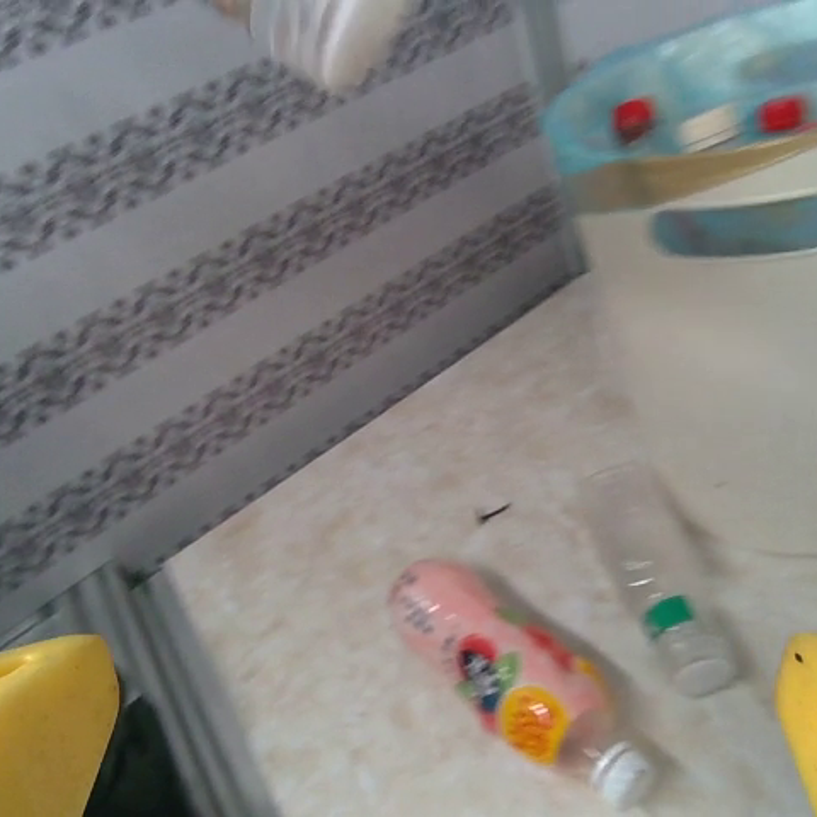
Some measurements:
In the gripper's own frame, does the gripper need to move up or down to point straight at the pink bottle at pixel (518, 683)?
The gripper should go down.

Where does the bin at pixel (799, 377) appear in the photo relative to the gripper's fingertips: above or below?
The bin at pixel (799, 377) appears above the gripper's fingertips in the photo.

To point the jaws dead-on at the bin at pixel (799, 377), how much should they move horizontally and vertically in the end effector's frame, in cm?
You'd move 18.7 cm to the right and 6.0 cm down.

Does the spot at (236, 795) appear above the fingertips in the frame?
No.

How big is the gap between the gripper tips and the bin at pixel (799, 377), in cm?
Distance is 31.8 cm.

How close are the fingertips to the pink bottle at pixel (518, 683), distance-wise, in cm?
Distance is 32.0 cm.

